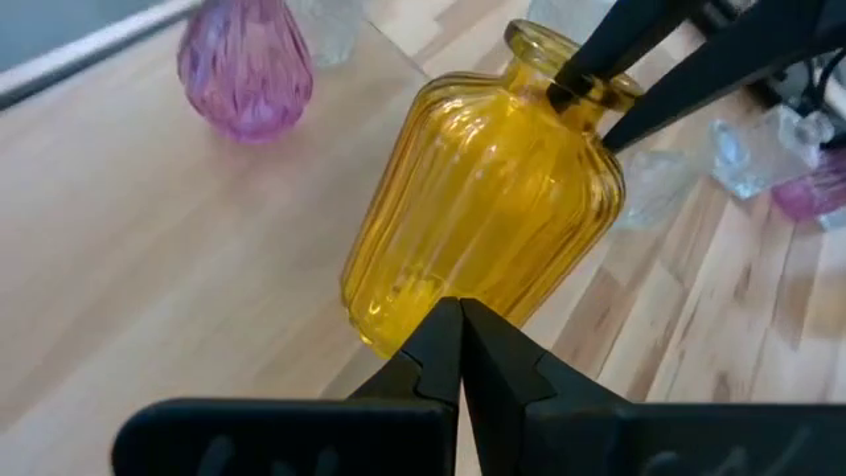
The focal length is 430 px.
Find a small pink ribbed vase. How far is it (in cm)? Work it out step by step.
Location: (245, 64)
Edge pixels: (179, 70), (311, 70)
Size in the image = 311 - 179 = 132 px
Actual size ≈ 5.8 cm
Depth = focal length × actual size / size in the image = 430 × 5.8 / 132 = 18.9 cm
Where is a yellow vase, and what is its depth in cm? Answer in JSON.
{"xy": [497, 158], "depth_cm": 11.5}
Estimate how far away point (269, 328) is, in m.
0.206
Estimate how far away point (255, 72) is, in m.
0.182
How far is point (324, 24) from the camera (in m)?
0.233
